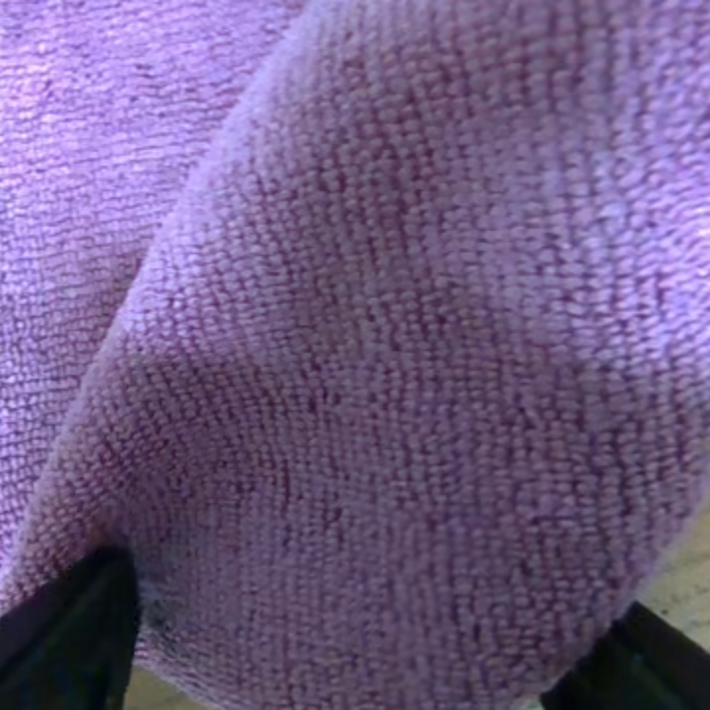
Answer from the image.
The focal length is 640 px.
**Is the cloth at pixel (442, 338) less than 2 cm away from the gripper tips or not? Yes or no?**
No.

